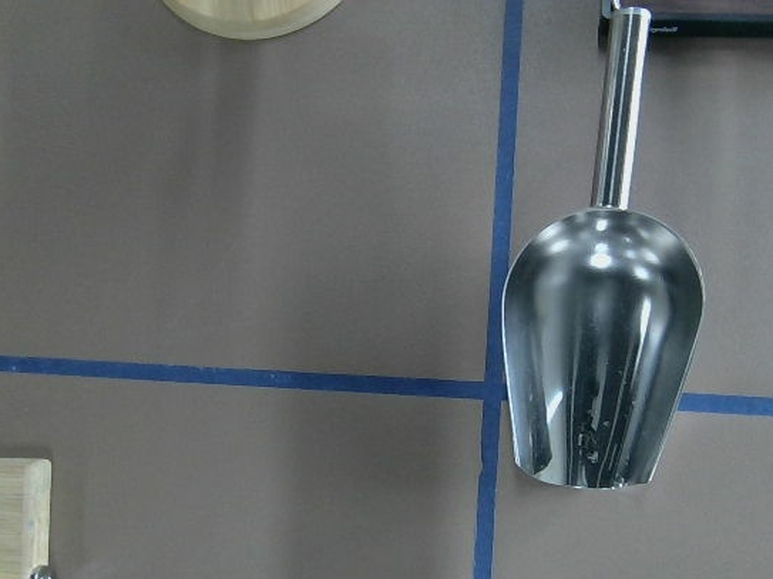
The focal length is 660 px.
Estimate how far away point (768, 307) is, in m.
0.356
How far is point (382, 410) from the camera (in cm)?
37.5
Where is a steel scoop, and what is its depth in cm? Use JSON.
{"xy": [602, 343], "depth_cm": 32.8}
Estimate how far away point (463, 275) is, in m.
0.374
